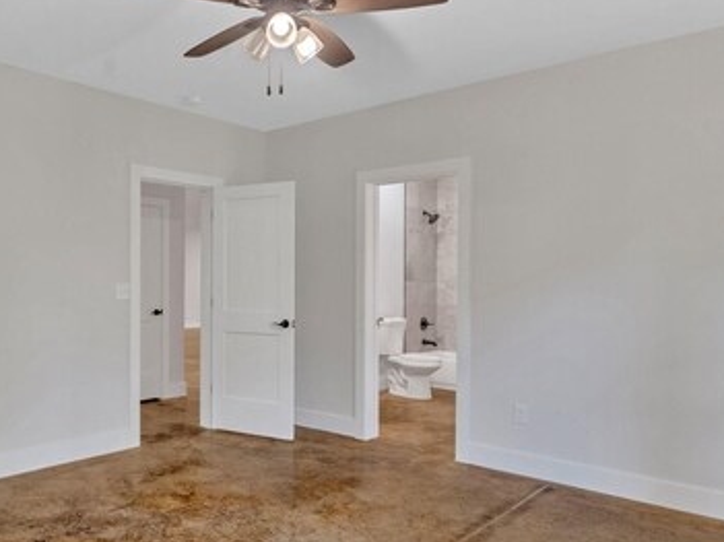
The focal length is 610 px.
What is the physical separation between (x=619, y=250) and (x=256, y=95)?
8.54ft

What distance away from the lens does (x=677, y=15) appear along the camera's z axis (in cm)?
353

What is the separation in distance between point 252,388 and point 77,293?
1.61 m

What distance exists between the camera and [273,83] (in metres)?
4.21

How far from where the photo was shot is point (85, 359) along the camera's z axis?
403 centimetres

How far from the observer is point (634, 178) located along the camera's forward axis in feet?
12.9

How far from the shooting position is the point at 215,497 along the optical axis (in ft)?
11.2

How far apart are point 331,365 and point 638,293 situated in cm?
229

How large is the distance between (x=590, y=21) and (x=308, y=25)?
170cm

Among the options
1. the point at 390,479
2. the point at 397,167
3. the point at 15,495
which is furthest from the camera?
the point at 397,167

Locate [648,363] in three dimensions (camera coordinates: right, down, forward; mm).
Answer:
(1596, 541, 3841)

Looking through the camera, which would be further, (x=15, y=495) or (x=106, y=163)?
(x=106, y=163)

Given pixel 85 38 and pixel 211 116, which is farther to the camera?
pixel 211 116

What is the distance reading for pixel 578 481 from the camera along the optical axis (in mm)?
3996

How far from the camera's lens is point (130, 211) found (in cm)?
434

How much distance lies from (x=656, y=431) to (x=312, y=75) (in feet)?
9.79

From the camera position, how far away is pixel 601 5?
3334 mm

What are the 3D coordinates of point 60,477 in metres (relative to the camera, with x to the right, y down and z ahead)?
(-1.92, 1.32, 3.59)

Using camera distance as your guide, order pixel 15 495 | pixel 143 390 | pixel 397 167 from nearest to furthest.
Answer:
pixel 15 495 < pixel 397 167 < pixel 143 390

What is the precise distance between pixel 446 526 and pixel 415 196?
15.5 ft

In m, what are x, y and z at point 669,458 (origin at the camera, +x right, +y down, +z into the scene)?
(1.68, 1.06, 3.77)

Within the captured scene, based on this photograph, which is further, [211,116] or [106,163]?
[211,116]

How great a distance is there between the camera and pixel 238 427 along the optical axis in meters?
4.91
